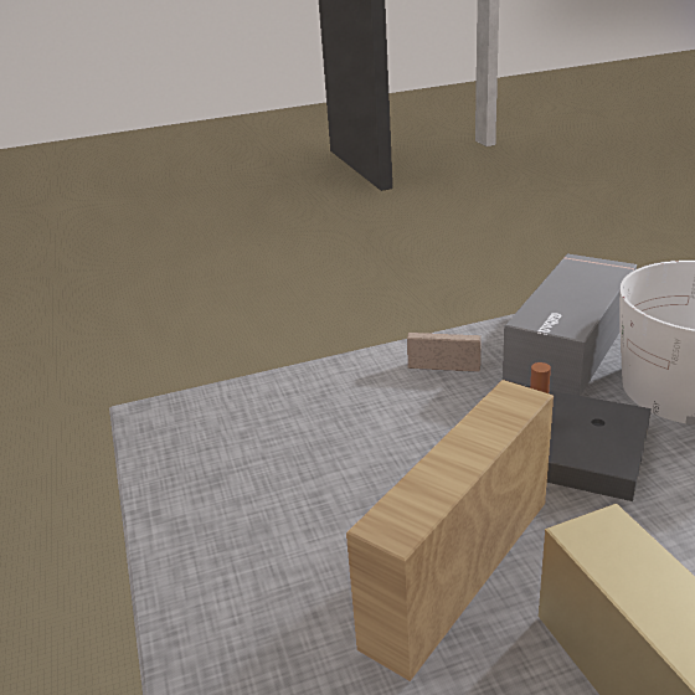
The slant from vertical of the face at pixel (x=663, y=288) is 6 deg.
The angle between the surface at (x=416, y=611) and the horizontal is 90 deg.
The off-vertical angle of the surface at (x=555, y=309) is 90 deg.
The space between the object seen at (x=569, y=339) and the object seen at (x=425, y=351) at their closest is 1.8 cm.
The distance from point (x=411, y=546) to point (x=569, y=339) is 23.3 cm.
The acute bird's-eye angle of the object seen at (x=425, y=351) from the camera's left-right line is 12 deg.
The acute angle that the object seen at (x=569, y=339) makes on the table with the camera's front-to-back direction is 34 deg.
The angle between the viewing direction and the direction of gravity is 60 deg.
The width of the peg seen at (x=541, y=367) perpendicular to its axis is 1.0 cm.
